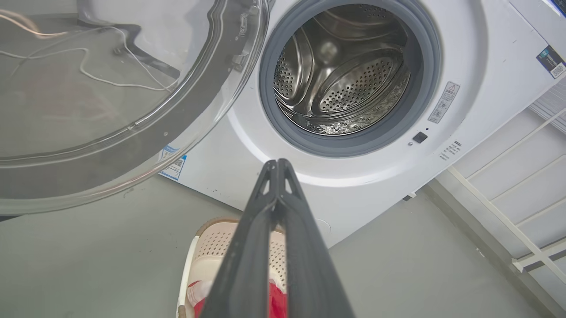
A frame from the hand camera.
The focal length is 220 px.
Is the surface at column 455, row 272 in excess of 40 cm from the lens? Yes.
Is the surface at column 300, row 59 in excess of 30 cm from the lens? Yes.
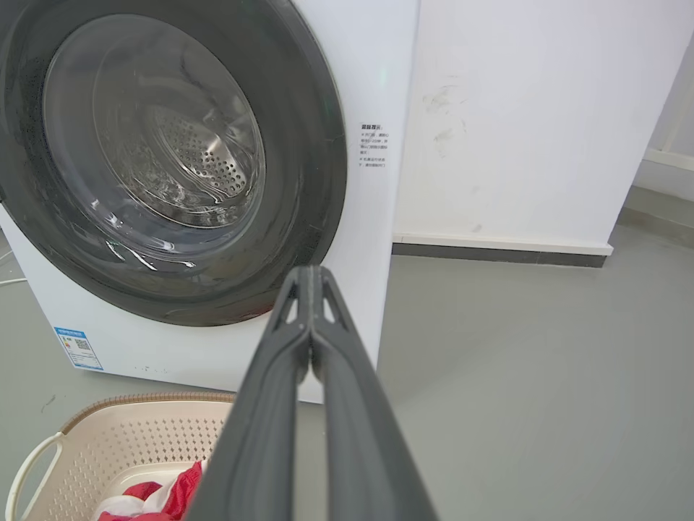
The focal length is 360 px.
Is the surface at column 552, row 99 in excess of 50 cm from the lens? Yes.
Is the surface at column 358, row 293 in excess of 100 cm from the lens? No.
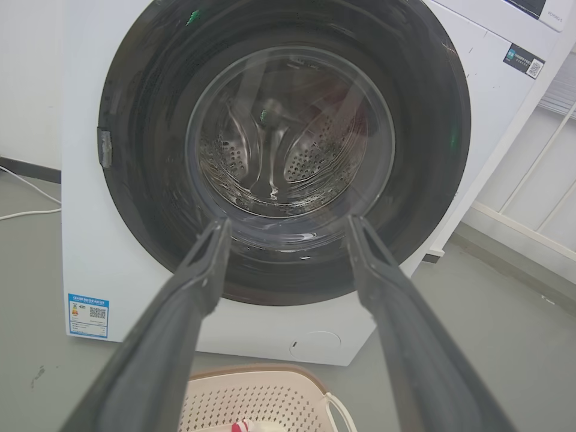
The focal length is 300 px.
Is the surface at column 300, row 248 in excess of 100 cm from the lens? No.
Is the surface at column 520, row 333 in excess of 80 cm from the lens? Yes.
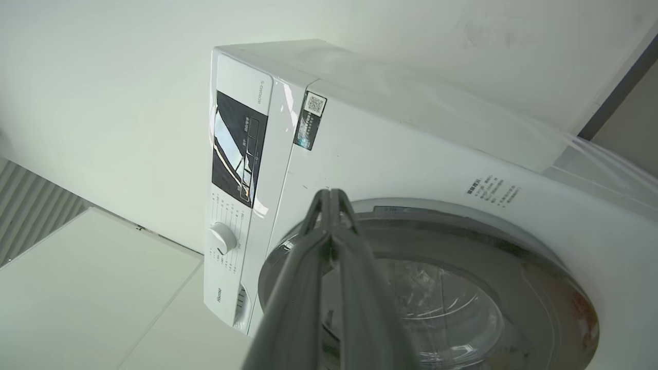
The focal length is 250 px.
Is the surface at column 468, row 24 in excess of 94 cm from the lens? No.
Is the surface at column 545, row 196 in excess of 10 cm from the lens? Yes.
